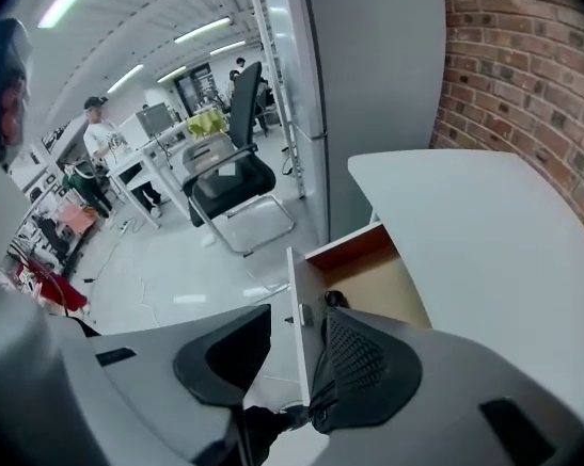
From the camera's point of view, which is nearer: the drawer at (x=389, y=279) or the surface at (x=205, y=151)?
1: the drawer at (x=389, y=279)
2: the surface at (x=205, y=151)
1
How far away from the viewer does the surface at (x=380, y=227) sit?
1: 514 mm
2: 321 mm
2
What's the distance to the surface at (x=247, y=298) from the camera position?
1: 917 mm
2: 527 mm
1
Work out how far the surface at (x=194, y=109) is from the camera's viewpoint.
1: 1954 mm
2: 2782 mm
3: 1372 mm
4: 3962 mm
4
